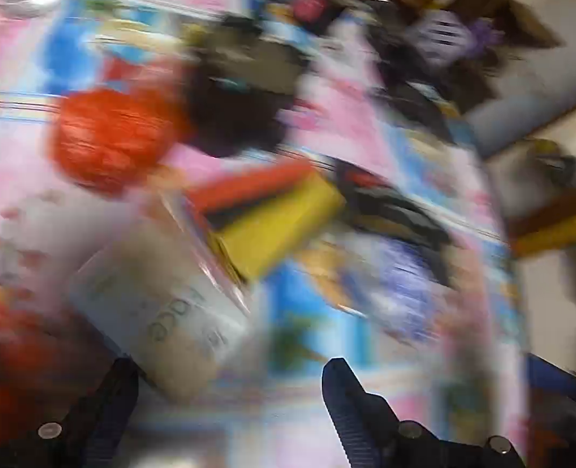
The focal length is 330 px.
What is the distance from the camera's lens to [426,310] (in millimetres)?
199

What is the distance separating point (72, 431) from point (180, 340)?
53 millimetres

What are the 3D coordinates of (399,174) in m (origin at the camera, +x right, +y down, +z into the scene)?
(0.103, -0.056, 0.289)

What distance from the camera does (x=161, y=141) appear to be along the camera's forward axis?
140mm

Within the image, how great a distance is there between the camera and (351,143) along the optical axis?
263 millimetres

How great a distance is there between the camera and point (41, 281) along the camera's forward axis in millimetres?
109

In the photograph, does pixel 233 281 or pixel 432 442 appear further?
pixel 233 281

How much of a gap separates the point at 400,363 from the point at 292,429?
97mm

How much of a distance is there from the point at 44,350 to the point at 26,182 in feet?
0.264

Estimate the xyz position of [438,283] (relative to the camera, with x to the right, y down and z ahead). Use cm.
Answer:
(10.8, 3.2, 21.7)

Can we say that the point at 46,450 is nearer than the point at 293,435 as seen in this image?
Yes

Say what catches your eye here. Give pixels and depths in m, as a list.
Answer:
- white soft pack (169, 307): 0.109 m
- orange-red bag (110, 140): 0.123 m

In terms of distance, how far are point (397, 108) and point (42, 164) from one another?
34.5 centimetres

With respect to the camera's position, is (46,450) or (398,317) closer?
(46,450)

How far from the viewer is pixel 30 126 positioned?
12.8 cm

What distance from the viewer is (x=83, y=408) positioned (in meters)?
0.067

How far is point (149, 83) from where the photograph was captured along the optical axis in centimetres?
13.8

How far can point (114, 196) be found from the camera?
14.2 centimetres
